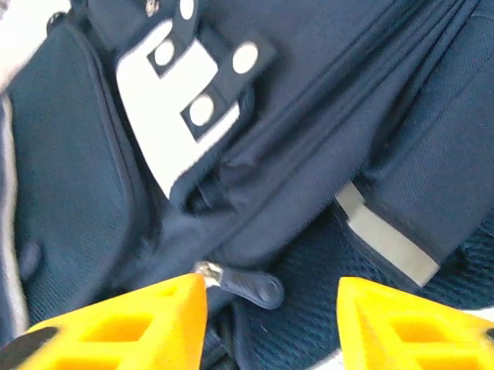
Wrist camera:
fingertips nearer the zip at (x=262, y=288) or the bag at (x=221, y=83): The zip.
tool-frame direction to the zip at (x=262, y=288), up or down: Down.
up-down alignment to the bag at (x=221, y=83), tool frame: Up 0.033 m.
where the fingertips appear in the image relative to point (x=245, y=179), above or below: Below.
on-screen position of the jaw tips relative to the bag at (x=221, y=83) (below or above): Below.
